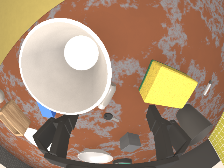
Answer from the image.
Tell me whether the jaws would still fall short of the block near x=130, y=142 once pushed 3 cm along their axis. no
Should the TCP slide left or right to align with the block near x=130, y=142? right
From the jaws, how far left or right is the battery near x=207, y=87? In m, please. right by 0.253 m
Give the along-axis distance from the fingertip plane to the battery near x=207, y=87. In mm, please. roughly 58 mm
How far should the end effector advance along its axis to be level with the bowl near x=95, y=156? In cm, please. roughly 4.3 cm
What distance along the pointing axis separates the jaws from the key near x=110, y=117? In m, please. roughly 0.046 m
